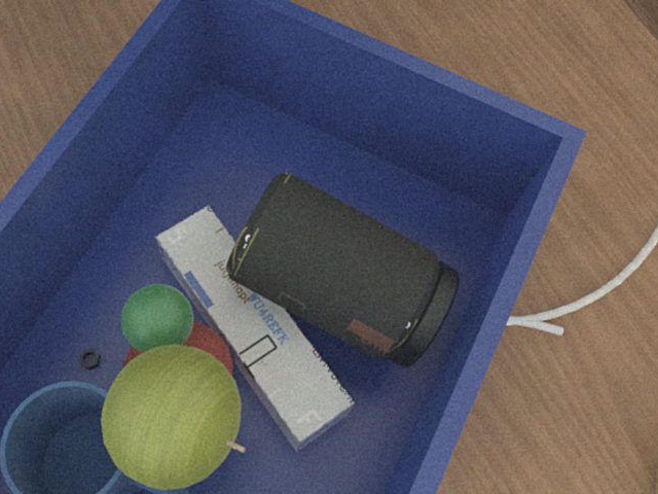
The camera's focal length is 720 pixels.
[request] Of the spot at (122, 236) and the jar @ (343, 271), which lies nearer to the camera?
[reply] jar @ (343, 271)
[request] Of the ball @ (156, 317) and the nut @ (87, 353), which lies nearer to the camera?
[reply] ball
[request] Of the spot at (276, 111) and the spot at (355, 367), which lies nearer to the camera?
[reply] spot at (355, 367)
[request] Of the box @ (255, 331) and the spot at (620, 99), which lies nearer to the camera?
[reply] box @ (255, 331)
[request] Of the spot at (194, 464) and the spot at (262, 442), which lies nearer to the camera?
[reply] spot at (194, 464)
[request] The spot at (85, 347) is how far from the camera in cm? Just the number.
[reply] 51.2
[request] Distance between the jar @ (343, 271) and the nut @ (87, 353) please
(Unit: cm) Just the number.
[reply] 20.2
